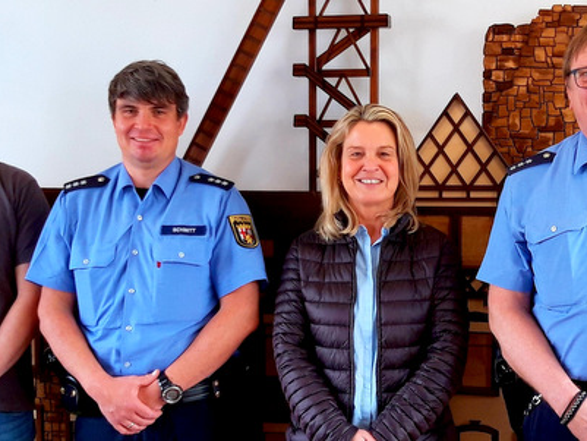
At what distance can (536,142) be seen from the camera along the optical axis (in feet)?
7.20

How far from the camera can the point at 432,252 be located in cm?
175

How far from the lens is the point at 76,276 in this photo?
1850 millimetres

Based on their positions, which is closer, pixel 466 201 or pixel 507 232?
pixel 507 232

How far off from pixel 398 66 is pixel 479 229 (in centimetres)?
60

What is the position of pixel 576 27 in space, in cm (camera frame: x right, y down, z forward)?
(82, -56, 215)

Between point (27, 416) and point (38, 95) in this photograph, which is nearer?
point (27, 416)

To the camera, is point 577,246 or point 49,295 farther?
point 49,295

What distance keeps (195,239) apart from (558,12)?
1.25m

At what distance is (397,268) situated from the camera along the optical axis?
1742mm

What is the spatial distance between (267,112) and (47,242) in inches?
35.5

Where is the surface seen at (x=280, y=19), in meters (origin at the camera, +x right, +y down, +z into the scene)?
(-0.04, -0.66, 2.45)

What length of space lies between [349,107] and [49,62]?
115cm

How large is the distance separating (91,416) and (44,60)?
1399 millimetres

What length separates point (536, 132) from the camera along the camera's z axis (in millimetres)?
2192

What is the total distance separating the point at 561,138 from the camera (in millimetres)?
2175

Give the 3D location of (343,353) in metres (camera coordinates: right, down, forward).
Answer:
(0.11, 0.30, 1.71)

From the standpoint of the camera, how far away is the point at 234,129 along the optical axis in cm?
252

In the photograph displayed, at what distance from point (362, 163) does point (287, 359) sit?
0.49 metres

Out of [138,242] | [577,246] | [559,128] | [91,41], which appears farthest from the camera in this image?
[91,41]

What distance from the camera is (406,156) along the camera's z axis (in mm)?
1826

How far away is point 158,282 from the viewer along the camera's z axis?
180 cm

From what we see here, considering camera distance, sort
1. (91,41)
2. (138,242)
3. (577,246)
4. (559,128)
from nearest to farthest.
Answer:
(577,246)
(138,242)
(559,128)
(91,41)
